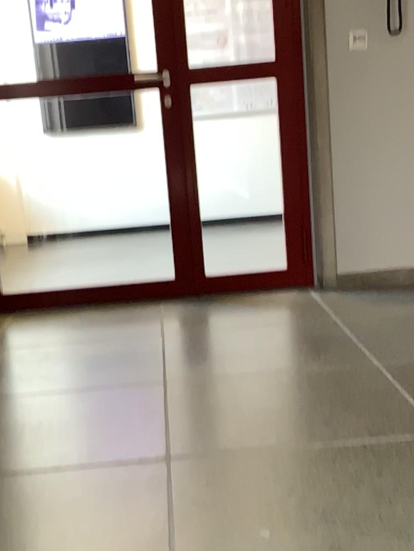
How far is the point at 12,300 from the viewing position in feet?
13.8

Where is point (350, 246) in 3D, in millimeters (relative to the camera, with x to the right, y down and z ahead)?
(692, -140, 4295)

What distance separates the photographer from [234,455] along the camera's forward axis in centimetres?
228

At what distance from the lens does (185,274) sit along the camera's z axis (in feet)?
14.0

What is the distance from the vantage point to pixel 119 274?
14.4 ft

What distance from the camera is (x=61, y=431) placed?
2536mm

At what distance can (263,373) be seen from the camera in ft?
9.68

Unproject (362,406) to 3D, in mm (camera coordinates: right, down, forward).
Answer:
(453, 384, 2581)

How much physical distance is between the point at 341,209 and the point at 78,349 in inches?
60.1

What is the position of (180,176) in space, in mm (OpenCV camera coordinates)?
(-123, -471, 4194)

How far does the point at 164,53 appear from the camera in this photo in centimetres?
415

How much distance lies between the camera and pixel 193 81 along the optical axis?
163 inches

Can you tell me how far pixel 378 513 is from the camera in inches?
74.9
